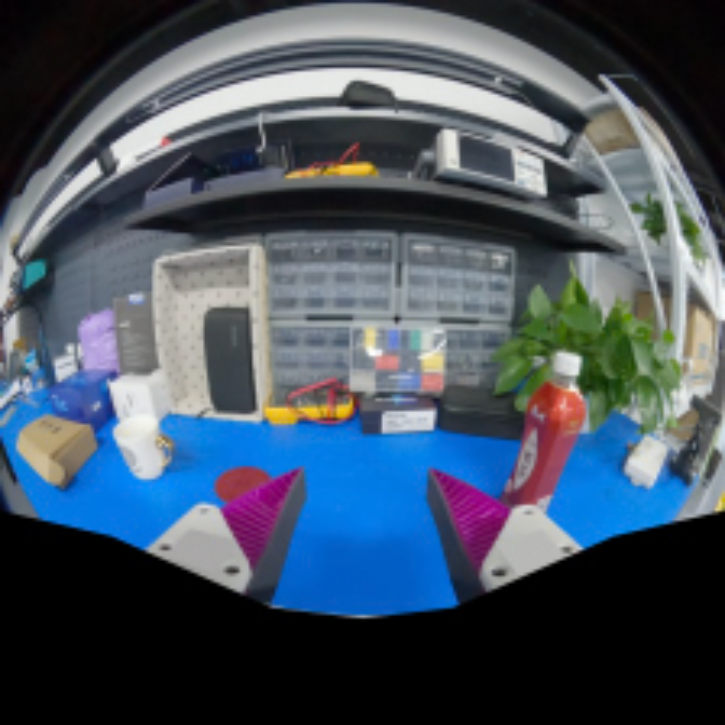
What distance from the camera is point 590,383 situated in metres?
0.413

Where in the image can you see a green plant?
(593, 344)

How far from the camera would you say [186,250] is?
0.683m

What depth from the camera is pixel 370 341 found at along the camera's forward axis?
1.846 ft

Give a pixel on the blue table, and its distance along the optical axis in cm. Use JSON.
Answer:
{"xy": [364, 487], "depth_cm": 37.4}

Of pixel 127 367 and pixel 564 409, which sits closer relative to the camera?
pixel 564 409

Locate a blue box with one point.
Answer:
(72, 402)

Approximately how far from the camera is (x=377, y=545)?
10.59 inches

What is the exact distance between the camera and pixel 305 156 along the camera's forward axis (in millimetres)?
625

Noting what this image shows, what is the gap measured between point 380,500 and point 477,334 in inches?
17.45

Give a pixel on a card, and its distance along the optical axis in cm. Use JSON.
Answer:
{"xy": [406, 412], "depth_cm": 51.2}

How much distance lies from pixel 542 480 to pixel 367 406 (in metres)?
0.351

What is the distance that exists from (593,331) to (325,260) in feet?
1.758

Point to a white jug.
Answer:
[140, 432]

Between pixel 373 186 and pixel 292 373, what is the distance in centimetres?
42.7

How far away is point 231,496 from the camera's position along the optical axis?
0.324 meters

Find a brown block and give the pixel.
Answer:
(56, 451)

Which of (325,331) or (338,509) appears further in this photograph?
(325,331)

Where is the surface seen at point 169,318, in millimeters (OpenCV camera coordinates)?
(-438, -95, 522)

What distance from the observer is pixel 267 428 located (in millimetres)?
523

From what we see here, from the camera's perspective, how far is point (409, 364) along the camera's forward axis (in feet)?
1.854

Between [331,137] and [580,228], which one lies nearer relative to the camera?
[580,228]

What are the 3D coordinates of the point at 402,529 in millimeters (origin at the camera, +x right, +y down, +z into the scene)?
(46, 202, 294)
